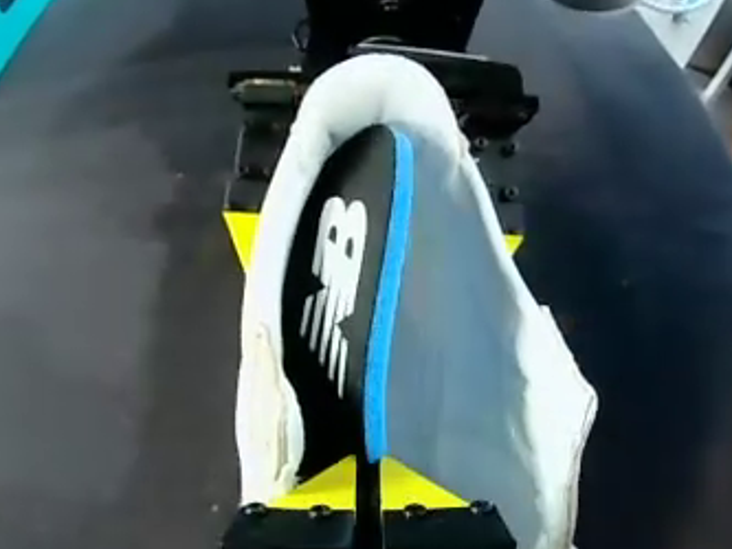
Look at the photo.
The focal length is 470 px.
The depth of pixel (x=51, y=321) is 8.2 inches.
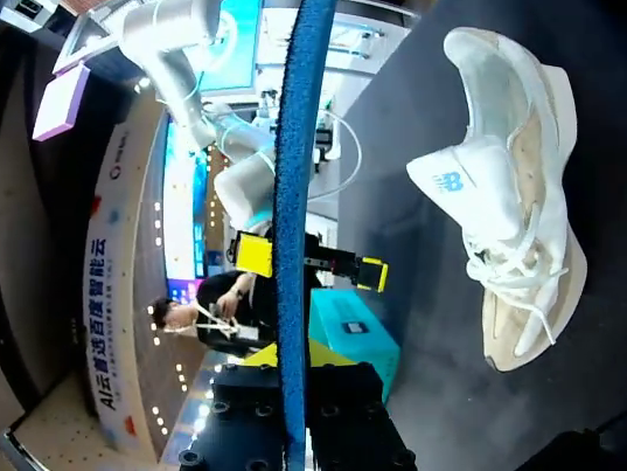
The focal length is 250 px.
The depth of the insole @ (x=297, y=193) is 2.1 inches.
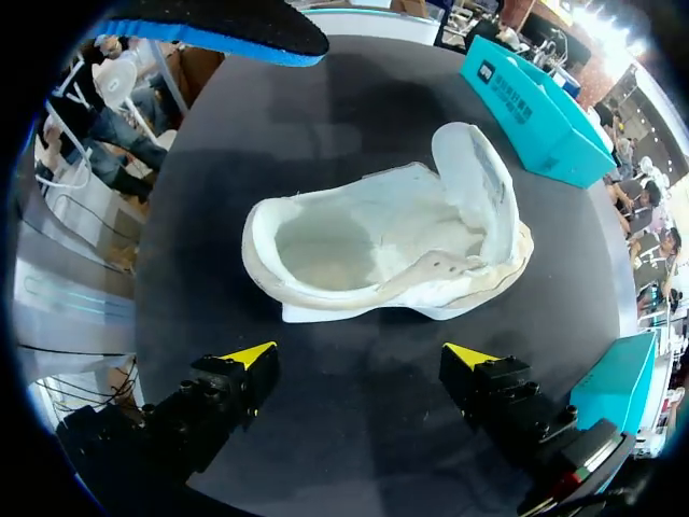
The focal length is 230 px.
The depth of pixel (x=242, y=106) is 11.3 inches.
